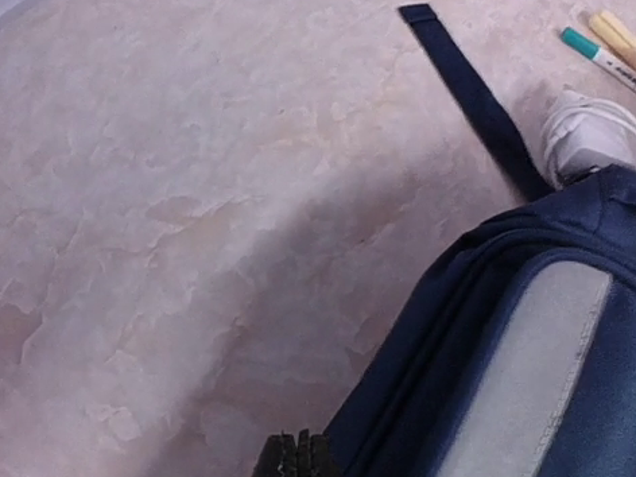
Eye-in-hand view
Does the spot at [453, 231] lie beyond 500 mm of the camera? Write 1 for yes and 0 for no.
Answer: 0
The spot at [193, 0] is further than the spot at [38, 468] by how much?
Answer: That's about 91 mm.
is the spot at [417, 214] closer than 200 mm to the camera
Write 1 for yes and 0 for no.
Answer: 0
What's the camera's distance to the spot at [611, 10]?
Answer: Around 342 mm.
